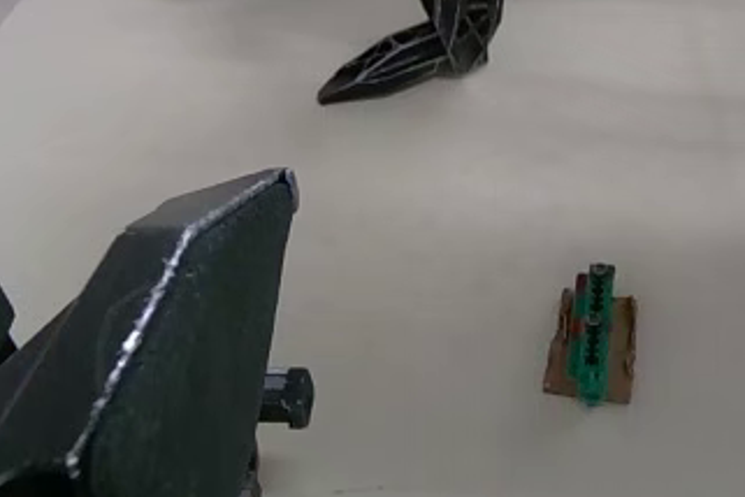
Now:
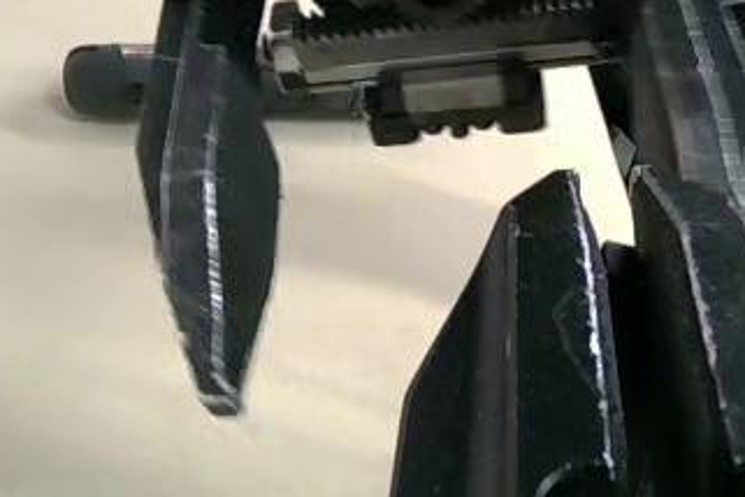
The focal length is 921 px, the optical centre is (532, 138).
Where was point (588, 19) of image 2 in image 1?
moved
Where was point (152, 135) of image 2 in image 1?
moved
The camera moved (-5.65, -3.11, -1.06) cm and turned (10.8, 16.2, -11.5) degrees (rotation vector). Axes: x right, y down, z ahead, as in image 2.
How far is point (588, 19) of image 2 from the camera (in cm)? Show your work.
Match in image 1: it moved, so can't triangulate
Depth by eye ≈ 15.3 cm
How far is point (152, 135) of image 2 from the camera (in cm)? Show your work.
Match in image 1: it moved, so can't triangulate
Depth by eye ≈ 12.4 cm
